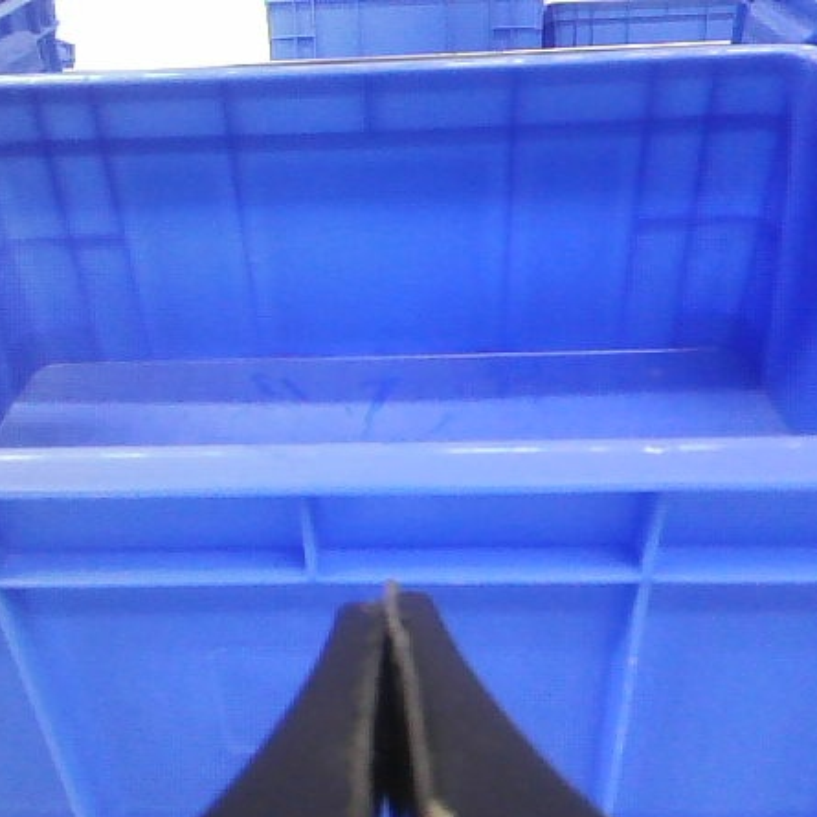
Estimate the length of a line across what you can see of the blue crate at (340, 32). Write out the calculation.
True size ≈ 41.8 cm
Opposite edges: (270, 30), (540, 30)
Size in pixels = 540 - 270 = 270 px
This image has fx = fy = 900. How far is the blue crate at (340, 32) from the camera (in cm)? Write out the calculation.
Depth = focal length · true size / size in pixels = 900 · 41.8 / 270 = 139.3 cm
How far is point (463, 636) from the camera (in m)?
0.20
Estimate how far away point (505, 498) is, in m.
0.18
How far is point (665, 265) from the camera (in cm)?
47.8
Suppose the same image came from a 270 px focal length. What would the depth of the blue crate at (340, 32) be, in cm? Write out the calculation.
Depth = focal length · true size / size in pixels = 270 · 41.8 / 270 = 41.8 cm
